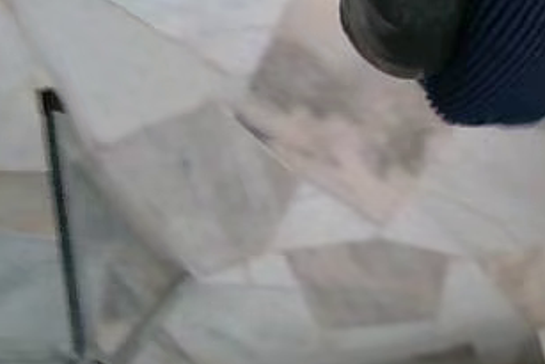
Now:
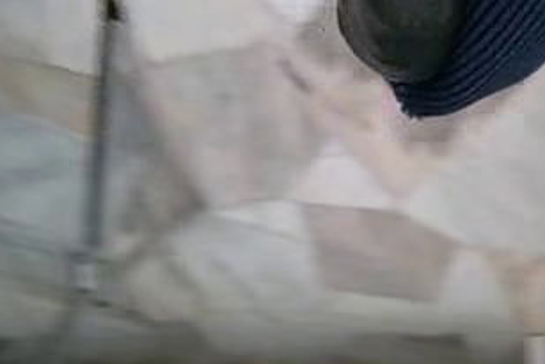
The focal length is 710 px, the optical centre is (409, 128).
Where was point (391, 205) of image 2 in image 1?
[375, 233]
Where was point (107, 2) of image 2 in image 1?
[43, 95]
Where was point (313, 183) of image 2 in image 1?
[293, 229]
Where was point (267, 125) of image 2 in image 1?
[234, 182]
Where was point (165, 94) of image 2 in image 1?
[124, 175]
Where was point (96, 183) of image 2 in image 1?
[74, 283]
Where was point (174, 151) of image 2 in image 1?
[145, 229]
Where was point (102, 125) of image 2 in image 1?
[66, 222]
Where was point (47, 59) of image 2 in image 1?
out of view
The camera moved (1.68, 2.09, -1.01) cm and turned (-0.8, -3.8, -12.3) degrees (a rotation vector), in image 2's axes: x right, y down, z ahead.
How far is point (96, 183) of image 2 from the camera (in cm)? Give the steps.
In image 1: (74, 283)
Lens distortion: small
With the camera's turn undone = (74, 283) rotated by (0.8, 3.8, 12.3) degrees = (107, 201)
Parallax in y = 201 − 183 = 18 px
Pixels from centre = 201 − 128 = 73 px
Depth = (focal length × move down − pixels from centre × move ahead) / parallax = (710 × 2.09 − 73 × (-1.01)) / 18 = (1483.9 − (-73.73)) / 18 = 1557.63 / 18 = 86.5 cm
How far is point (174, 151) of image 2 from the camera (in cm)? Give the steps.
In image 1: (145, 229)
Lens distortion: small
With the camera's turn undone = (145, 229) rotated by (0.8, 3.8, 12.3) degrees = (183, 165)
Parallax in y = 165 − 151 = 14 px
Pixels from centre = 165 − 128 = 37 px
Depth = (focal length × move down − pixels from centre × move ahead) / parallax = (710 × 2.09 − 37 × (-1.01)) / 14 = (1483.9 − (-37.37)) / 14 = 1521.27 / 14 = 108.7 cm
